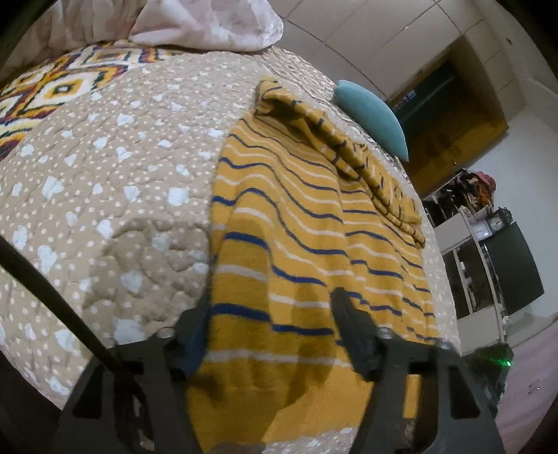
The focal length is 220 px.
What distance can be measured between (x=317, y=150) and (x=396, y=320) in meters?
0.235

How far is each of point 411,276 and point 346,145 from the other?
0.725 feet

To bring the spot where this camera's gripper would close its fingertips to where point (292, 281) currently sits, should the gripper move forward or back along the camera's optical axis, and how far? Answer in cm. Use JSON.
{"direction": "forward", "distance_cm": 2.3}

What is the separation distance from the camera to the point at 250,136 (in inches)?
8.57

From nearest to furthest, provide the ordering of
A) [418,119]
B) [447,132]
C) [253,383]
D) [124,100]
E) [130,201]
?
[253,383]
[130,201]
[124,100]
[447,132]
[418,119]

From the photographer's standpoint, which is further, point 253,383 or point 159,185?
point 159,185

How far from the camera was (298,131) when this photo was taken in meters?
0.272

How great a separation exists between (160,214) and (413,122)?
11.875 ft

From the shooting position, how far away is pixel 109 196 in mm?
104

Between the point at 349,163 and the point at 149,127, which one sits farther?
the point at 349,163

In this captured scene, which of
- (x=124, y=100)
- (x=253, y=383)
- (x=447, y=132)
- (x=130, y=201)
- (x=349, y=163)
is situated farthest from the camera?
(x=447, y=132)

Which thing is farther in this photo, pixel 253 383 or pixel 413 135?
pixel 413 135

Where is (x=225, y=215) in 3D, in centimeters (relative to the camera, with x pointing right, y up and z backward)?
(-3.5, 1.2, -14.7)

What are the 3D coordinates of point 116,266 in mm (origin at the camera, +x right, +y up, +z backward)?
(-85, -18, -90)

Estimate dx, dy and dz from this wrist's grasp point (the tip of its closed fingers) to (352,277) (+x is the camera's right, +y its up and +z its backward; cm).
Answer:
(6.7, -0.3, -4.6)

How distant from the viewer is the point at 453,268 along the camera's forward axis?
1.285m

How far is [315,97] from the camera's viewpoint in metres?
0.576

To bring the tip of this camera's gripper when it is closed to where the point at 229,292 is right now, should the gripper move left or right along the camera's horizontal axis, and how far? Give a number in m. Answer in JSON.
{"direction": "left", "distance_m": 0.024}

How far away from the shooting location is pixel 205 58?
0.297m

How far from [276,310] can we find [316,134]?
238mm

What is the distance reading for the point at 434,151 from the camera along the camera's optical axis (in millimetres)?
2215

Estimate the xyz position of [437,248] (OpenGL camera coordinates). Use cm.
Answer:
(50.1, -4.7, -52.7)

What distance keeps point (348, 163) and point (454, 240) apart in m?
1.759

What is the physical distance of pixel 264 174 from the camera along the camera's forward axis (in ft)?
0.579

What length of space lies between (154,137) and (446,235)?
206.3 centimetres

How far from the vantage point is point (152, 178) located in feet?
0.432

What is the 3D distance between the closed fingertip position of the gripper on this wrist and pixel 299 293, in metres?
0.028
